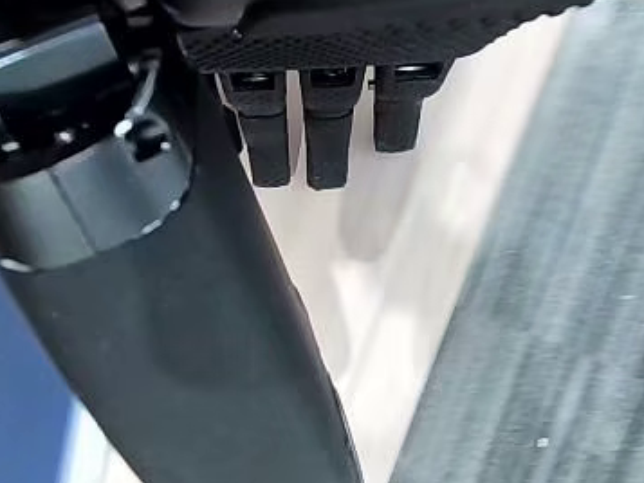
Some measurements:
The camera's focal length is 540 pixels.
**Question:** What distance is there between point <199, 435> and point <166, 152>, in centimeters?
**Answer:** 4.4

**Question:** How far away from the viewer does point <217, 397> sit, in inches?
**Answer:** 3.1

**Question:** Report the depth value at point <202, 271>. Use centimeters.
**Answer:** 6.9

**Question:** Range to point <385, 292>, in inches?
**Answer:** 8.2

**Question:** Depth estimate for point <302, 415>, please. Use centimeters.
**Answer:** 8.7

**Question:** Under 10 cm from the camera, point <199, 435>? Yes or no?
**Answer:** Yes.

